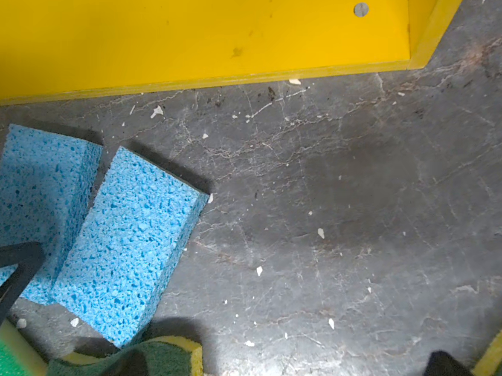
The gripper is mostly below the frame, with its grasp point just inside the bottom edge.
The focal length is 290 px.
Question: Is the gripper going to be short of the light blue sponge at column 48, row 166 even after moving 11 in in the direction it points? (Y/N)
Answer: N

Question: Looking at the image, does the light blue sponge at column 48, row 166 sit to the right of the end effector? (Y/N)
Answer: N

